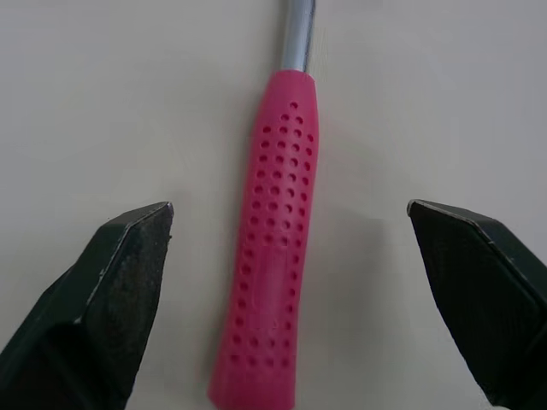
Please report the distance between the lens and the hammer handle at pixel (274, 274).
0.098 m
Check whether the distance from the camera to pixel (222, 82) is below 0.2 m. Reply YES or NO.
YES
